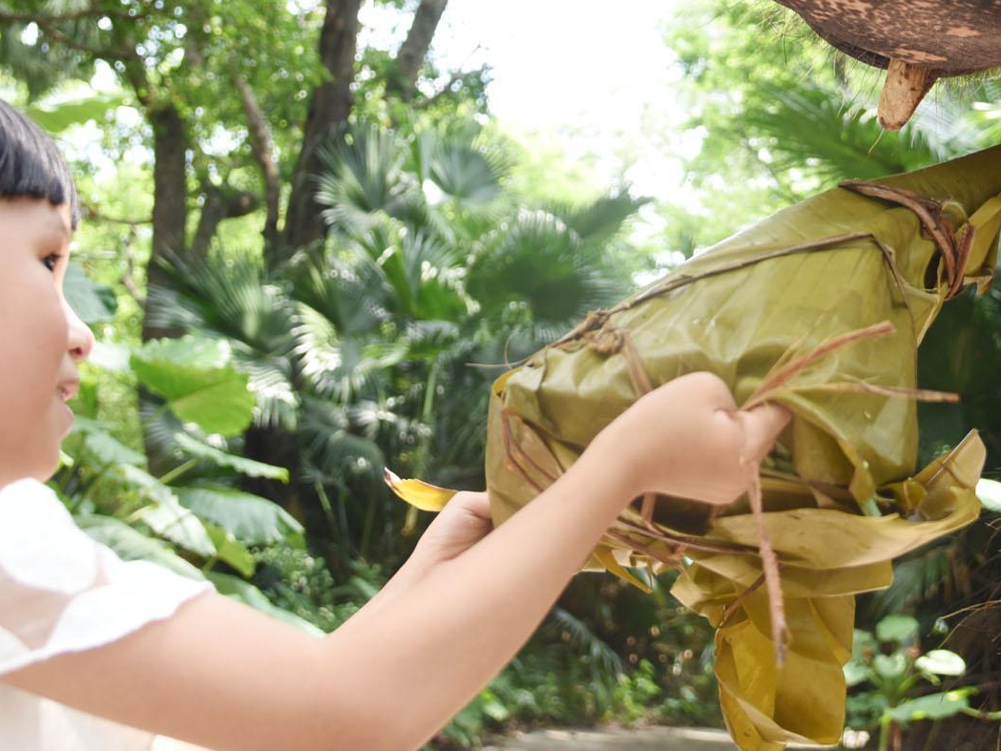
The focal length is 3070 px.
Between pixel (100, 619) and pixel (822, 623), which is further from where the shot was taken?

pixel (822, 623)

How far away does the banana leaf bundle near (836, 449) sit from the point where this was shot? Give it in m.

1.47

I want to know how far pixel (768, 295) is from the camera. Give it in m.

1.48

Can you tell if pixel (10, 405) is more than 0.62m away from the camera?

yes

